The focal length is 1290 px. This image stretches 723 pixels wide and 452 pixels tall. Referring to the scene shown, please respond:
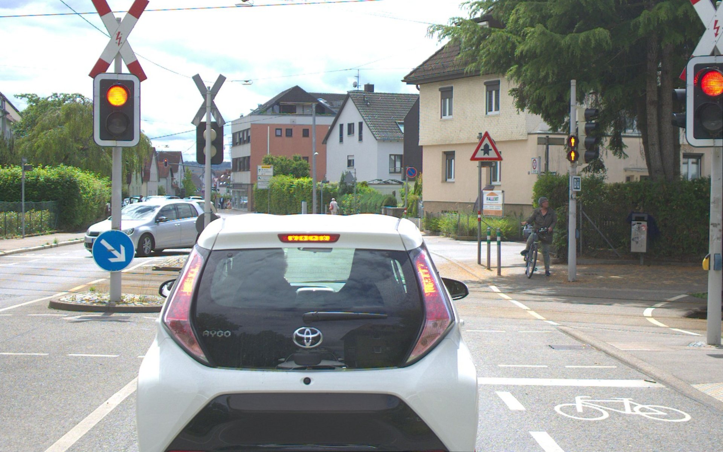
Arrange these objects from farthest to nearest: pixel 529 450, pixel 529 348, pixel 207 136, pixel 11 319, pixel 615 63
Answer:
1. pixel 207 136
2. pixel 615 63
3. pixel 11 319
4. pixel 529 348
5. pixel 529 450

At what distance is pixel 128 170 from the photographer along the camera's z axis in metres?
76.0

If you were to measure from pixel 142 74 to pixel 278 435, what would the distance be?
1298cm

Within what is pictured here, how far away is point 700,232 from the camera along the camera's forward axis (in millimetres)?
28454

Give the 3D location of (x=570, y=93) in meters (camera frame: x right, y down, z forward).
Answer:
(4.48, -2.70, 27.33)

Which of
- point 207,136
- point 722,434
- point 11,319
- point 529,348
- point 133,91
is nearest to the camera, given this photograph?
point 722,434

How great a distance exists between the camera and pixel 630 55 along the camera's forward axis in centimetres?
2821

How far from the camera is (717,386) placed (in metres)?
11.2

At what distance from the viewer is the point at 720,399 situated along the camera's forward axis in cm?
1058

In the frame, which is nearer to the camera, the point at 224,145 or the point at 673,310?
the point at 673,310

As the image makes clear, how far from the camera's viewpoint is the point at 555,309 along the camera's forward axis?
823 inches

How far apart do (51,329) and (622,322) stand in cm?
851

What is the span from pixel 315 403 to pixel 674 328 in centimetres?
1346

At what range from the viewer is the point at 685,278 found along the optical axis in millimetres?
26331

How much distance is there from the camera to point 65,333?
14945 millimetres

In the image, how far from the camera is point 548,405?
10.2 m

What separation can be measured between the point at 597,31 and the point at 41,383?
20313 mm

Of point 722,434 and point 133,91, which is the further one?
point 133,91

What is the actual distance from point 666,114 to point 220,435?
2470 cm

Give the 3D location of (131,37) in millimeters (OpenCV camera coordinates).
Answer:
(-3196, -2562, 18132)

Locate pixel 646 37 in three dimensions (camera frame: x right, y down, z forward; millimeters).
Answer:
(5945, -3777, 26660)

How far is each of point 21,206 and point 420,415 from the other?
168 feet

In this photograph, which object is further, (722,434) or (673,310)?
(673,310)
